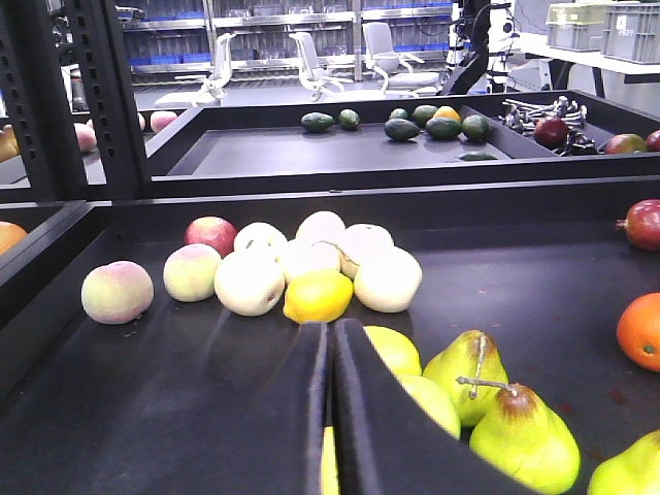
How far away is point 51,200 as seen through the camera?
89.1 centimetres

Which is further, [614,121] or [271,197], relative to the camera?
[614,121]

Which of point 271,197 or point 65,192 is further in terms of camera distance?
point 65,192

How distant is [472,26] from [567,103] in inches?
40.99

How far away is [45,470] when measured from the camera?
44.3 centimetres

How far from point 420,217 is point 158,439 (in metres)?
0.543

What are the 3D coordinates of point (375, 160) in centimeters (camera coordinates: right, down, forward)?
(11.9, -17.4, 124.3)

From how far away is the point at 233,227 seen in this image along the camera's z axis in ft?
2.594

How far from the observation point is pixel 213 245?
74.2 cm

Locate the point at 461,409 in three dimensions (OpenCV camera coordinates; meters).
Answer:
(0.113, 0.150, 0.431)

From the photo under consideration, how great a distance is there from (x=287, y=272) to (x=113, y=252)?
0.337 metres

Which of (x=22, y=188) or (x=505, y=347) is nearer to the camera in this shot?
(x=505, y=347)

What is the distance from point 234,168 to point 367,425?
1.194 metres

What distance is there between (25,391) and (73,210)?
1.205 feet

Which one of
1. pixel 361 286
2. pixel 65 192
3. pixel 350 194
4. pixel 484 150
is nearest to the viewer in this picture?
pixel 361 286

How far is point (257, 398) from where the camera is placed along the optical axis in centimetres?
8.4

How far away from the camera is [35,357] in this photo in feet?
1.929

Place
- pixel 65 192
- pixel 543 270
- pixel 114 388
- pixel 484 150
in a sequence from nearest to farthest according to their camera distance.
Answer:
1. pixel 114 388
2. pixel 543 270
3. pixel 65 192
4. pixel 484 150

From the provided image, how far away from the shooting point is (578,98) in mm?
1538

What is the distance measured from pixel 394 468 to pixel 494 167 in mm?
934

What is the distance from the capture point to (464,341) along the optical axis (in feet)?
1.472

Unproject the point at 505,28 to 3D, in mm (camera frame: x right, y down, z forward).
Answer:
(781, -889, 2247)

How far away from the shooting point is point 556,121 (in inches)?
49.19
